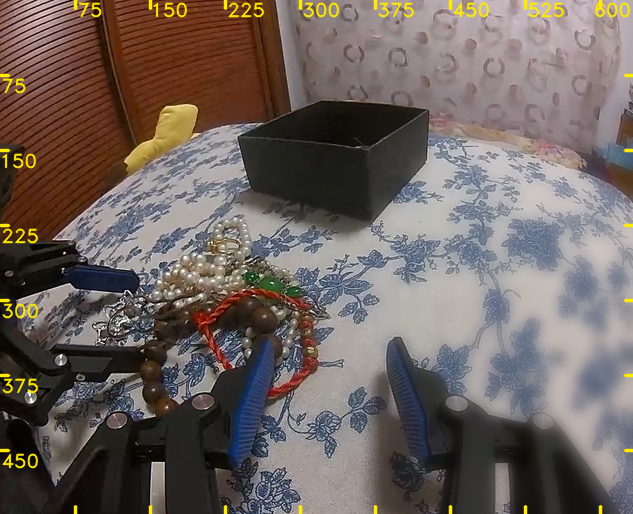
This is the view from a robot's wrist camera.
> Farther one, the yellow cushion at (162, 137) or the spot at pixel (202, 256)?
The yellow cushion at (162, 137).
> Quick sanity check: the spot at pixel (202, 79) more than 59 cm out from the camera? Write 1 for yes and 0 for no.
1
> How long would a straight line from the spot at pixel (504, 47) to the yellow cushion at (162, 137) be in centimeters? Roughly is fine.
195 cm.
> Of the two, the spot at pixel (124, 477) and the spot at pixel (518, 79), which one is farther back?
The spot at pixel (518, 79).
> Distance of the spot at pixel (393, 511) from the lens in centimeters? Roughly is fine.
8 cm.
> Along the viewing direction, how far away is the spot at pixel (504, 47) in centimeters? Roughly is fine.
125 cm.
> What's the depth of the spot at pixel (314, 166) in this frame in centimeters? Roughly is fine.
21 cm.
